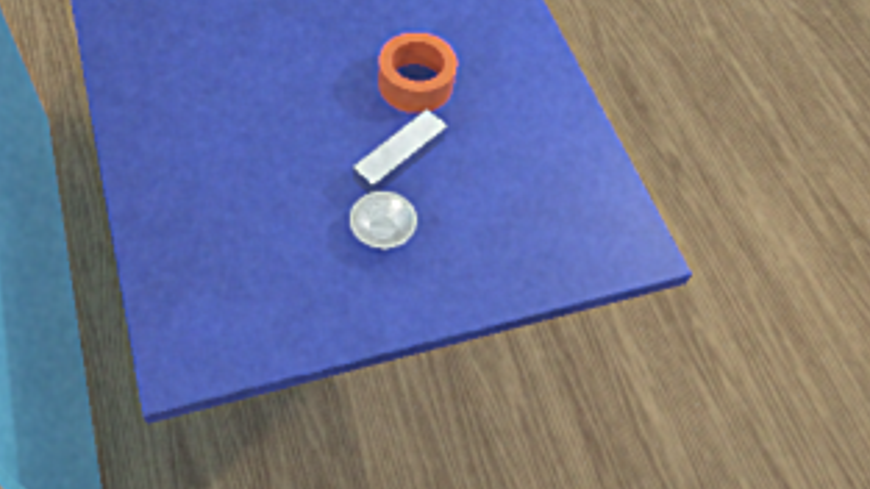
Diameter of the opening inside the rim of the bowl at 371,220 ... 78 mm
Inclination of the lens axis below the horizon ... 59°
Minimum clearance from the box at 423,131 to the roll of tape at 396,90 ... 21 mm
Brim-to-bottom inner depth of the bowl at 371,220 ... 20 mm
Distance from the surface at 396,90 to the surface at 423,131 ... 79 mm
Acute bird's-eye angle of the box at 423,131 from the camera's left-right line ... 47°
